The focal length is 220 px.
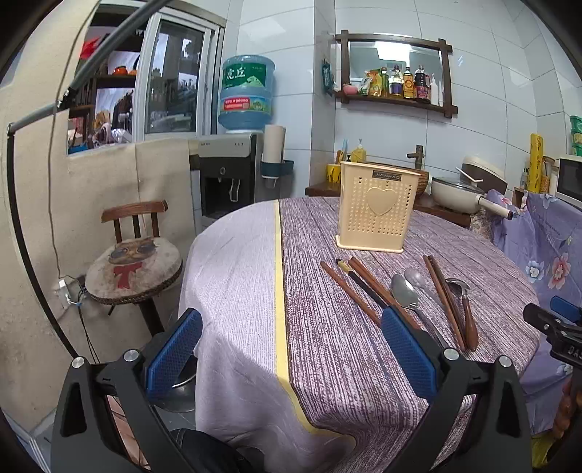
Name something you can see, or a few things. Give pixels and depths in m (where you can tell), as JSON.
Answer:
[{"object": "wooden chair", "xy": [135, 255], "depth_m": 0.550}, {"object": "purple striped tablecloth", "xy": [327, 346], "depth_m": 0.197}, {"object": "water dispenser", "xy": [229, 175]}]

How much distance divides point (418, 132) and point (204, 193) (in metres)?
1.27

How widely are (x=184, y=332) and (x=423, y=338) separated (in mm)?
104

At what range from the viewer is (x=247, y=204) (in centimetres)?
96.1

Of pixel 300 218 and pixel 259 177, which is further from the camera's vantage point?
pixel 259 177

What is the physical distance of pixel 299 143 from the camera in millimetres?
1030

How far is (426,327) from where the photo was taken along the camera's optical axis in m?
0.21

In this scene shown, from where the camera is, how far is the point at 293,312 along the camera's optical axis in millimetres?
243

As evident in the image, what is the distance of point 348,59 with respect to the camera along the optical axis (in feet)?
3.38

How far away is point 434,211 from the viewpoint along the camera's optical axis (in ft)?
2.64

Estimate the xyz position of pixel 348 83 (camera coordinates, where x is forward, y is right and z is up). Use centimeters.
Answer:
(110.4, 35.7, 101.1)

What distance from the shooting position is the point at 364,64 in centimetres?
102.5

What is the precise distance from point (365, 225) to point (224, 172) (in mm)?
764

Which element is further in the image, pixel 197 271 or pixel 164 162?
pixel 164 162

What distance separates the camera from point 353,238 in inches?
15.68

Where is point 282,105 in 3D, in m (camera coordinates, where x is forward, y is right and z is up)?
(0.985, -0.050, 0.712)

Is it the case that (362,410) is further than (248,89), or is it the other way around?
(248,89)

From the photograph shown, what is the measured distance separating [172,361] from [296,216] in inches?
20.44
